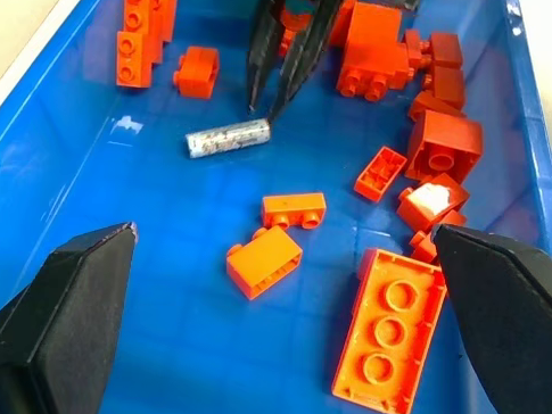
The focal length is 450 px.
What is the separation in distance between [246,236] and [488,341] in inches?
5.76

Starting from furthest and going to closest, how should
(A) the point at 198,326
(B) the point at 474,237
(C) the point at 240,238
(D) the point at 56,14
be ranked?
1. (D) the point at 56,14
2. (C) the point at 240,238
3. (A) the point at 198,326
4. (B) the point at 474,237

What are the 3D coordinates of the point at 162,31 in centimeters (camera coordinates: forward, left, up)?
(28.3, 7.2, 11.2)

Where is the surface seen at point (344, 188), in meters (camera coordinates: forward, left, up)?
(0.239, -0.036, 0.010)

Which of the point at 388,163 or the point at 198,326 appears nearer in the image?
the point at 198,326

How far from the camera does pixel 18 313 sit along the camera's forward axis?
0.208 feet

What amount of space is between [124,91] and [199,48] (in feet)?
0.18

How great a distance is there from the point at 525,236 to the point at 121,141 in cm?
19.9

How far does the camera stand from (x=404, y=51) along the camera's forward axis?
276mm

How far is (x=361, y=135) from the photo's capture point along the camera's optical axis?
26.1 centimetres

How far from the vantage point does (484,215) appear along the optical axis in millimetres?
209

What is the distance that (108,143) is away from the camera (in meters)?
0.24

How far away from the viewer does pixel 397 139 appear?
0.857ft

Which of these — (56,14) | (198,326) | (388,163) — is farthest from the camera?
(56,14)

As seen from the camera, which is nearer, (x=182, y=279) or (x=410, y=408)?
(x=410, y=408)

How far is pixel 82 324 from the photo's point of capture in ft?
0.23

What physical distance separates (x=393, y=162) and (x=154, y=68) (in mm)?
157

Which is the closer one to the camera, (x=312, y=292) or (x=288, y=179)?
(x=312, y=292)

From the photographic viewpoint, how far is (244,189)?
0.23m

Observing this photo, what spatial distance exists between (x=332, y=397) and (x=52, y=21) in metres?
0.30

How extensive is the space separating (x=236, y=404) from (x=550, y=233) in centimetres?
13.4

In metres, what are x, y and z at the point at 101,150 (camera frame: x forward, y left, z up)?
(0.239, 0.095, 0.031)

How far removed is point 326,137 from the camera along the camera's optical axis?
25.8 cm
